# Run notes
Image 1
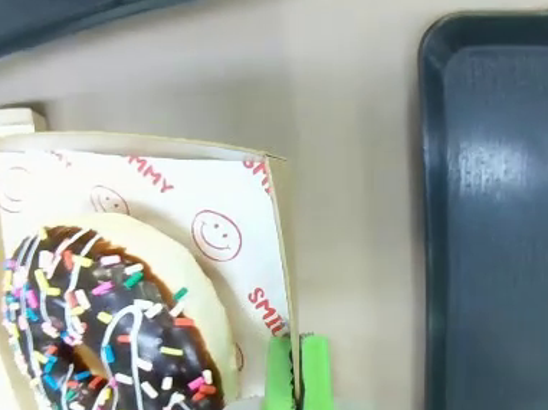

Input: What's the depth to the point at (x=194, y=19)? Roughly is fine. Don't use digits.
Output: three hundred forty-five millimetres
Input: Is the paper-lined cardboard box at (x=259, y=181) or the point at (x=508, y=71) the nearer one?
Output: the paper-lined cardboard box at (x=259, y=181)
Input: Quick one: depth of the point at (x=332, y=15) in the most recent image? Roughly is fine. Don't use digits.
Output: three hundred thirty millimetres
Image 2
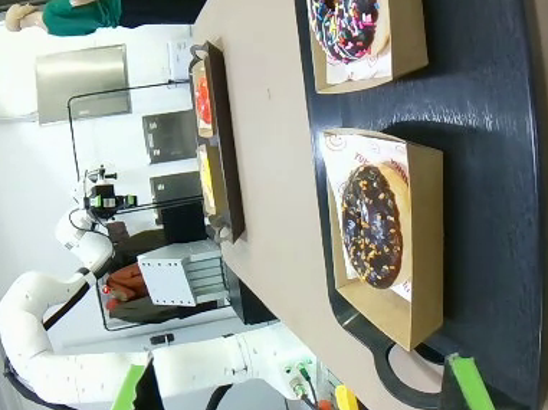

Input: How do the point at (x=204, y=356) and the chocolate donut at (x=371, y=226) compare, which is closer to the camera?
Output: the chocolate donut at (x=371, y=226)
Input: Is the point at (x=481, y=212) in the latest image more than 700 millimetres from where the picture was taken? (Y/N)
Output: N
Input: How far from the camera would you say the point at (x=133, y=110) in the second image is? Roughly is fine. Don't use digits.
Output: four thousand one hundred fifty-nine millimetres
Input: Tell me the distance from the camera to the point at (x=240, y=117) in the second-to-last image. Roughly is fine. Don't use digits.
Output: three hundred fifty-two millimetres
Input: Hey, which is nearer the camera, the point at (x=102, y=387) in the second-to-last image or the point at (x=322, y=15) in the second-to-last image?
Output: the point at (x=102, y=387) in the second-to-last image
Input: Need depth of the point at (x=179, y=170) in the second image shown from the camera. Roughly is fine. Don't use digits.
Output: four thousand two hundred eighty-six millimetres
